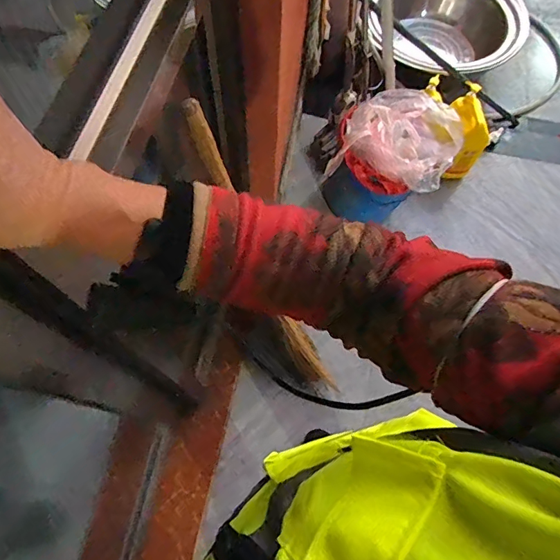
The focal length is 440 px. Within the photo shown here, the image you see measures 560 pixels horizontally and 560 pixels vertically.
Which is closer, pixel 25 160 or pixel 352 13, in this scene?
pixel 25 160

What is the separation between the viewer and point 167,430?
128.4 centimetres

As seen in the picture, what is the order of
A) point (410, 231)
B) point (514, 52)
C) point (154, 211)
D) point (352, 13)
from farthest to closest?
point (514, 52), point (410, 231), point (352, 13), point (154, 211)

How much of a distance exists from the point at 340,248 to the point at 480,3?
2.537m

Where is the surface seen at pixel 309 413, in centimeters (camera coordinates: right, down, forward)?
(9.0, 40.5, 140.9)

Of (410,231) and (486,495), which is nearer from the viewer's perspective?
(486,495)

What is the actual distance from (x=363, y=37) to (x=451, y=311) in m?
1.540

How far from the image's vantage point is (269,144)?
1136 millimetres

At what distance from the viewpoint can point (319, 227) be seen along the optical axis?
302mm

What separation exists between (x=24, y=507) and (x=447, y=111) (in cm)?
160.5

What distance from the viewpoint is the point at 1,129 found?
0.217 meters

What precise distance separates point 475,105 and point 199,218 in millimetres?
1671

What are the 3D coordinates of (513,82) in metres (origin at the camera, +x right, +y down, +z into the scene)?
(1.141, -0.972, 2.095)

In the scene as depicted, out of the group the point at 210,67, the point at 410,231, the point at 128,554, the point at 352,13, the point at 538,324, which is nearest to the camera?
the point at 538,324

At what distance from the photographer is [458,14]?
7.275 feet

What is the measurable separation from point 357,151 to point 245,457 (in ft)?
3.177

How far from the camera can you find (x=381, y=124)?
130.0cm

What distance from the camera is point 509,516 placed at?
182 millimetres

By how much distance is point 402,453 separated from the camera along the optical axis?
22.9 centimetres

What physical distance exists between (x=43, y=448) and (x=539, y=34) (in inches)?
113.52

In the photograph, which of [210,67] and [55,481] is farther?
[55,481]

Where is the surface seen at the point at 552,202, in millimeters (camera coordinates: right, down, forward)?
(1145, -333, 1850)

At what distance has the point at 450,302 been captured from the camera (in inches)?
9.90
